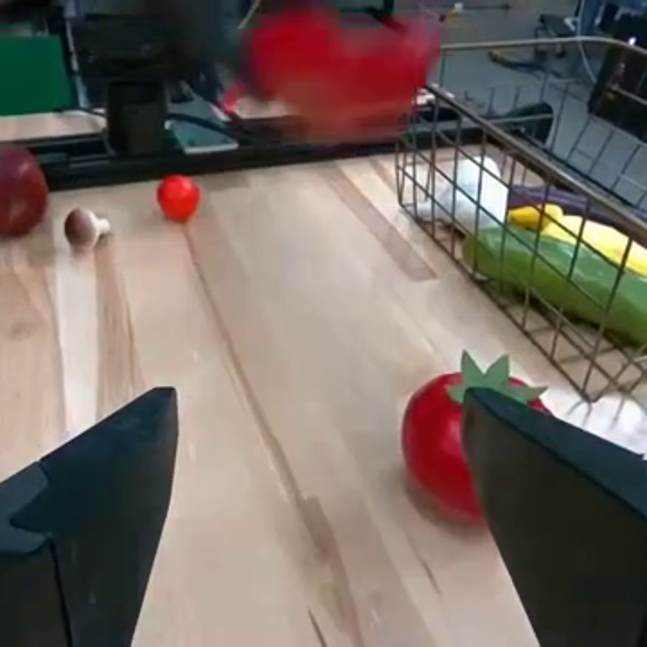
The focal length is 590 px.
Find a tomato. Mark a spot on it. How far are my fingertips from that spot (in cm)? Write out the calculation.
Where the fingertips would meet: at (334, 418), depth: about 10.9 cm
Tomato: at (432, 450), depth: about 24.8 cm
Ahead = object depth - fingertip depth = 24.8 - 10.9 = 13.9 cm
Right of the fingertips: about 5.5 cm
Down from the fingertips: about 3.7 cm
Straight-line distance = sqrt(ahead^2 + right^2 + down^2) = sqrt(13.9^2 + 5.5^2 + 3.7^2) = 15.4 cm
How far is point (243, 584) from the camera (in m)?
0.247
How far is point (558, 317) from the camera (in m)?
0.392
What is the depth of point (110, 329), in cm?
36.8
